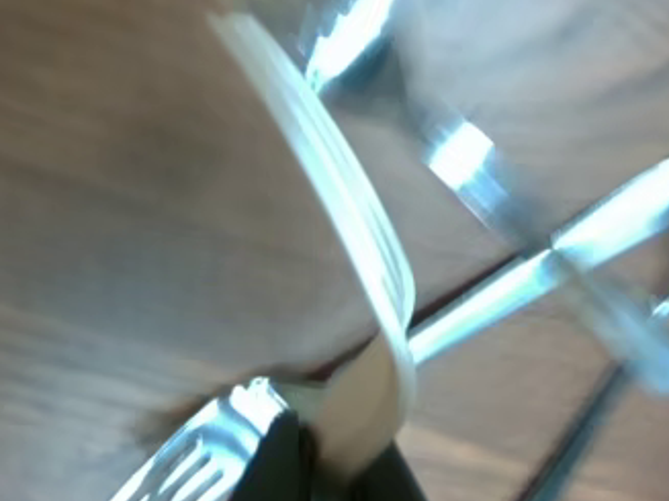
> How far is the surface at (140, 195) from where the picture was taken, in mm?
155 millimetres.
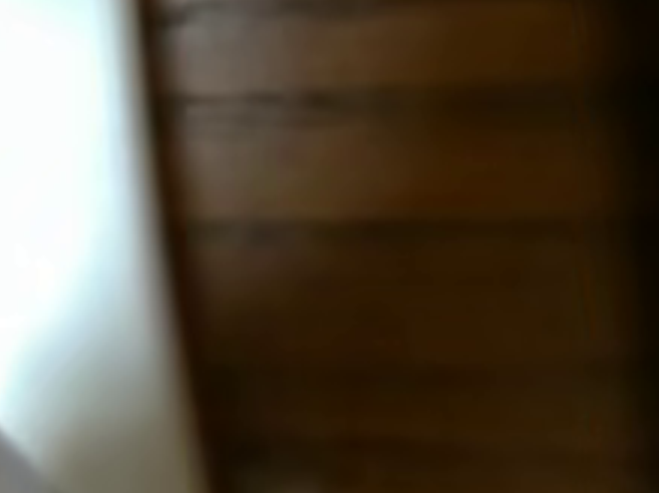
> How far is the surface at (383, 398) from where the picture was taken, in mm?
84 millimetres.
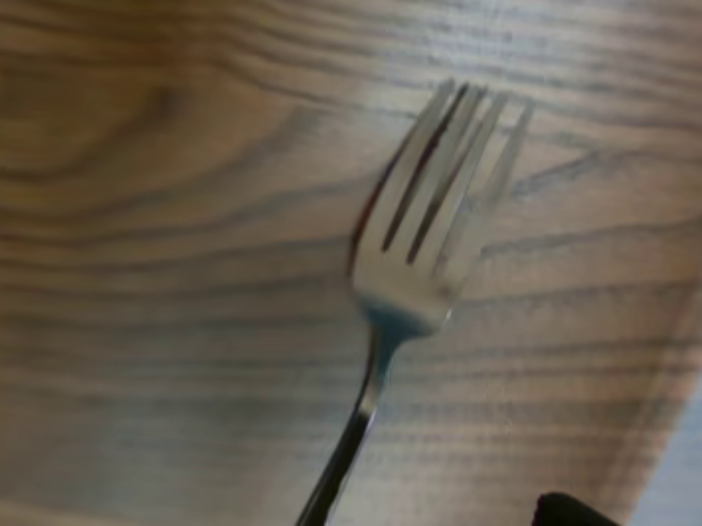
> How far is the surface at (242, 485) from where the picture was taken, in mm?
174 millimetres.
